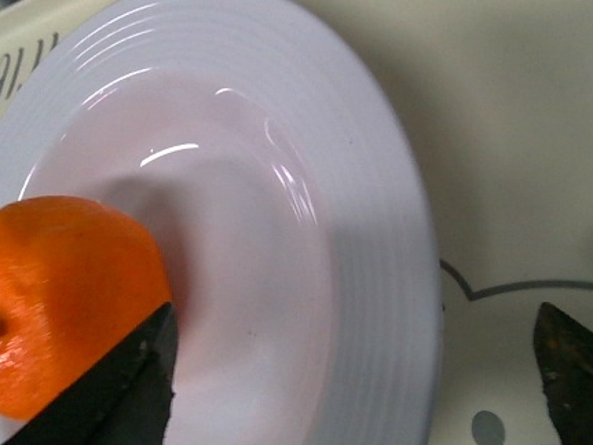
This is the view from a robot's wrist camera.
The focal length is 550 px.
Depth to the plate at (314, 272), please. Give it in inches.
7.6 inches.

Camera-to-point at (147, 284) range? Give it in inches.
7.4 inches.

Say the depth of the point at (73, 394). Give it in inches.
3.0 inches.

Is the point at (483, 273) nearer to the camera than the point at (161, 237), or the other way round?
The point at (483, 273).

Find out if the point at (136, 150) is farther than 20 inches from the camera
Nope.

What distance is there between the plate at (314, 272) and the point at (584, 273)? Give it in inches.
3.3 inches.

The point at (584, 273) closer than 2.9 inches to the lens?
Nope.

